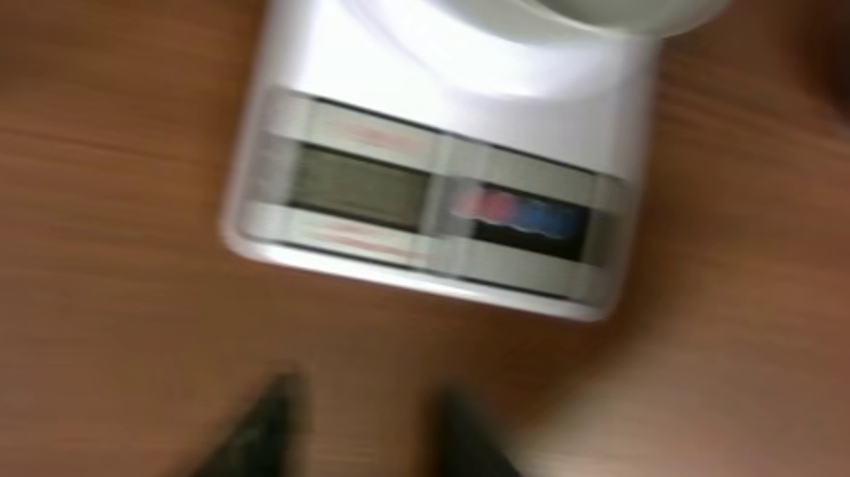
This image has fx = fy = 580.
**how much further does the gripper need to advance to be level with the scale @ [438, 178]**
Something like 137 mm.

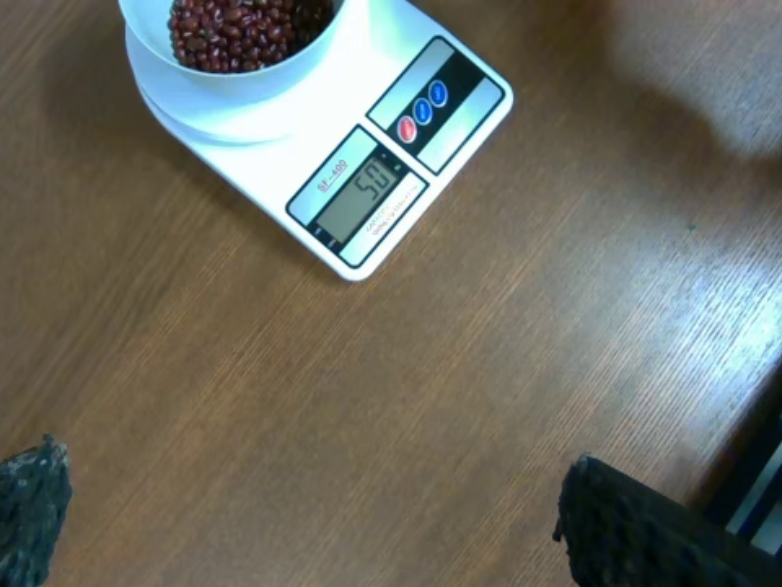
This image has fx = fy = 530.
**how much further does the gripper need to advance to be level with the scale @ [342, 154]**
Something like 244 mm.

